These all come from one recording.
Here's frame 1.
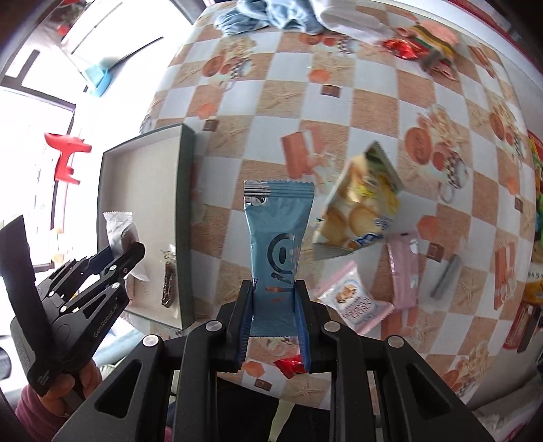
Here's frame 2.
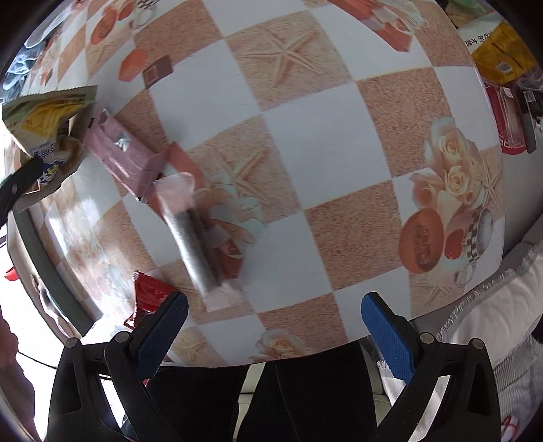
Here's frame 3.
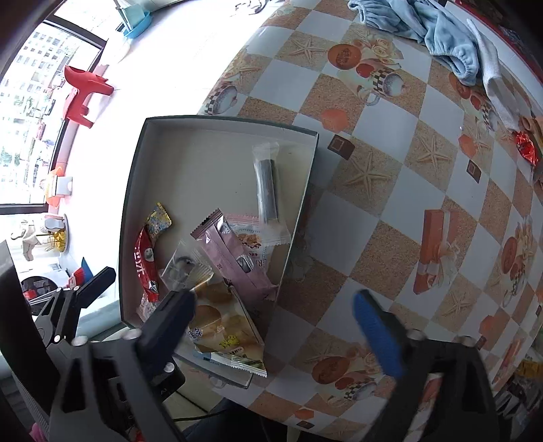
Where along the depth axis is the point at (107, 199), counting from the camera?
1.023 m
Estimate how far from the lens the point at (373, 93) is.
0.178 m
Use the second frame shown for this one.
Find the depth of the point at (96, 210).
0.162 m
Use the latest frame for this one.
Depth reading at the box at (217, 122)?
0.189 m
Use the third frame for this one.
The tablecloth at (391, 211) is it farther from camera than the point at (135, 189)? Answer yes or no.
no
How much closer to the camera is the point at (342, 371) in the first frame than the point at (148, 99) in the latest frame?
0.861 m
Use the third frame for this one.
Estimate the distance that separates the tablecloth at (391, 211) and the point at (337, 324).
0.131 m
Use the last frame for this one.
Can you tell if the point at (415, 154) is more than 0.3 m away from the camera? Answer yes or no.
no
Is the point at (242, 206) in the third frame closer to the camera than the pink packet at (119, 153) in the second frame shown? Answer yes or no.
no
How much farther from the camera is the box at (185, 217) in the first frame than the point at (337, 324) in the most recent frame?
0.059 m
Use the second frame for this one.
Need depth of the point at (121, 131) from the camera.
0.122 m
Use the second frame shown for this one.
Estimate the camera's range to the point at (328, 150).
0.127 m
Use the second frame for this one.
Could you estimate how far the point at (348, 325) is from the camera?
0.183 m
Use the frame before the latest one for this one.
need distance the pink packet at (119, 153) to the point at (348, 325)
0.258 m
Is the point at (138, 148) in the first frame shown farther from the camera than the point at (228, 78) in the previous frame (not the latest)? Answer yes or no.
yes
